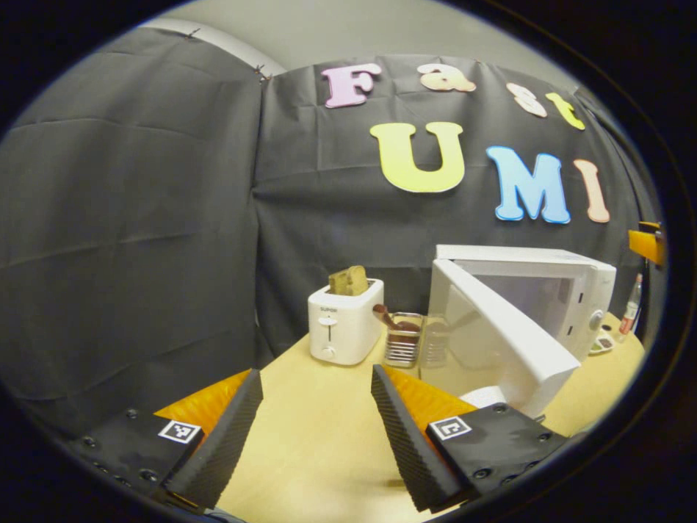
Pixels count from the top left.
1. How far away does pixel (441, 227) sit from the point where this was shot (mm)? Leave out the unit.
796
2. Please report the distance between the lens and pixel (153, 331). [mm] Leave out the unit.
468
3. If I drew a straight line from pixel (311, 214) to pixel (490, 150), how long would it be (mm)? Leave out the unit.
778
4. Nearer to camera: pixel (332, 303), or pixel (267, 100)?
pixel (332, 303)
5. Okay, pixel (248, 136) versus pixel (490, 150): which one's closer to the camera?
pixel (490, 150)
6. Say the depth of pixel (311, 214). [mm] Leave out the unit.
885
